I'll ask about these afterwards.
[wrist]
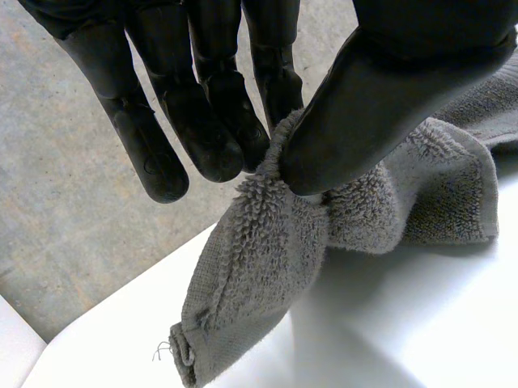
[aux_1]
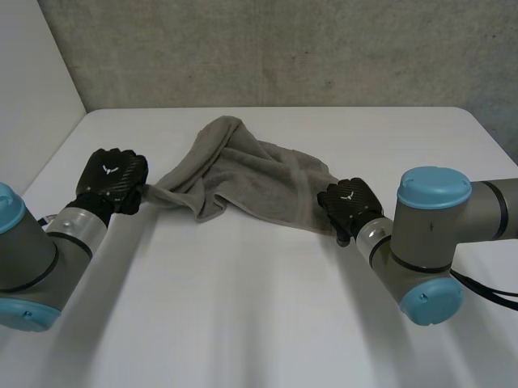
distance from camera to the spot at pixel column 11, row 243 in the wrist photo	53.1 cm
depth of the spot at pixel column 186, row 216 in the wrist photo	62.2 cm
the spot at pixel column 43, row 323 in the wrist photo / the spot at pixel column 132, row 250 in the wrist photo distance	19.1 cm
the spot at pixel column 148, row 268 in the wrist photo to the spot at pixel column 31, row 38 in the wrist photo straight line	43.9 cm
